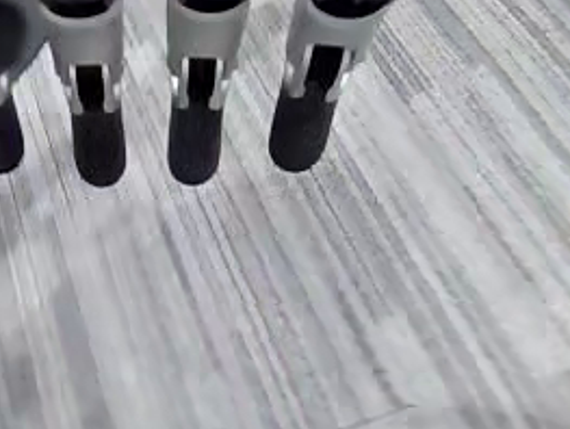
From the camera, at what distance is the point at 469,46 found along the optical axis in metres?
0.722

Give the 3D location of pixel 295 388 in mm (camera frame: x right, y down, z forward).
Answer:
(9, 147, 564)

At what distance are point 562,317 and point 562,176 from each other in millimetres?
130

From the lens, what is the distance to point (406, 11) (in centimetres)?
76.6

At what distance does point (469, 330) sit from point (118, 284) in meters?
0.328

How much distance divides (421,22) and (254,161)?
0.724 feet

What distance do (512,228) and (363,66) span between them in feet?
0.781

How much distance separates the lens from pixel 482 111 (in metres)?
0.679

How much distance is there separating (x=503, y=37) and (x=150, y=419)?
1.617 feet

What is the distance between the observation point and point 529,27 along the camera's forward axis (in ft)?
2.354

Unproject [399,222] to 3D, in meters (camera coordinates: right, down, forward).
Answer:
(0.100, 0.009, 0.633)

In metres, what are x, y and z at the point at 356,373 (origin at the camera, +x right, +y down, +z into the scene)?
(0.059, 0.132, 0.562)

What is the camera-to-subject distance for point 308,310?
60.1cm

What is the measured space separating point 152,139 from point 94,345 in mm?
246

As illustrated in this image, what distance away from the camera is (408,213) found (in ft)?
2.087

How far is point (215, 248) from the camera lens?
658 millimetres

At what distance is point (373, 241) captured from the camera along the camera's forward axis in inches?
24.71

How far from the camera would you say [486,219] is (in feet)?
2.025
